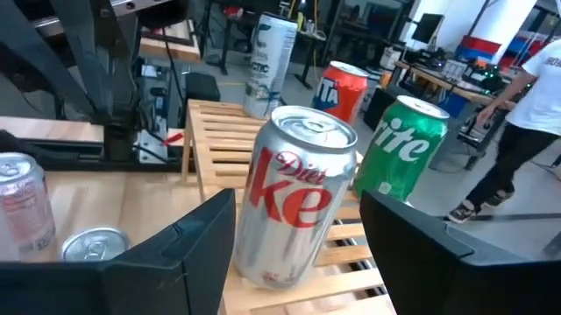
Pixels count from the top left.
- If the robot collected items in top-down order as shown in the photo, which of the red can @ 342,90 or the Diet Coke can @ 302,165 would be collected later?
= the Diet Coke can
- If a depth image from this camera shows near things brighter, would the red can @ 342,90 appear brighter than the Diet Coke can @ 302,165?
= no
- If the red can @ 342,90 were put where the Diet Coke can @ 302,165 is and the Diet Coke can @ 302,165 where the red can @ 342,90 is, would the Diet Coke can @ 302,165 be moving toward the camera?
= no
